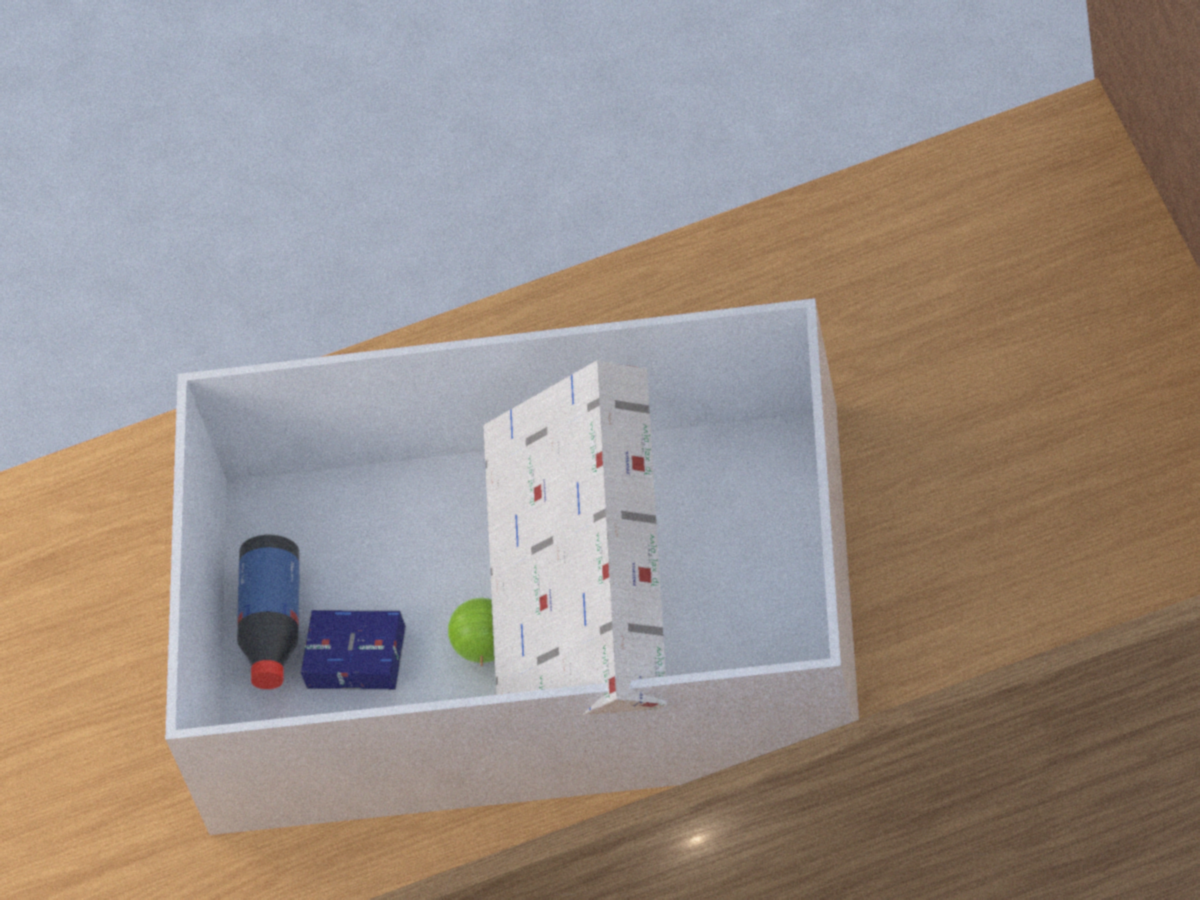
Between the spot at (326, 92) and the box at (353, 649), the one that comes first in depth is the box at (353, 649).
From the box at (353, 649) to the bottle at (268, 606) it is 0.09 m.
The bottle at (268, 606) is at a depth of 4.12 m.
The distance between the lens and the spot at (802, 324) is 4.10 m.
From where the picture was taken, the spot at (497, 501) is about 4.07 m away.
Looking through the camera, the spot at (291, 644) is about 4.12 m away.
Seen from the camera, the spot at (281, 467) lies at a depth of 4.26 m.
